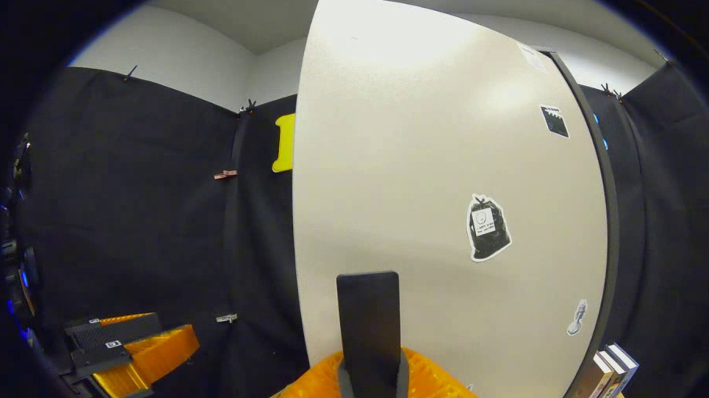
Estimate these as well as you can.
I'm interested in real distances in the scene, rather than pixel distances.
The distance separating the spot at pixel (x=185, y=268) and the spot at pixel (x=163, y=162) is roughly 0.491 m.
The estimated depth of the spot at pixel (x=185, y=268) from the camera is 0.837 m.
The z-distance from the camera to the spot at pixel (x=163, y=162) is 0.740 m.
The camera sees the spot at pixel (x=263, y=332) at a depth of 0.868 m.
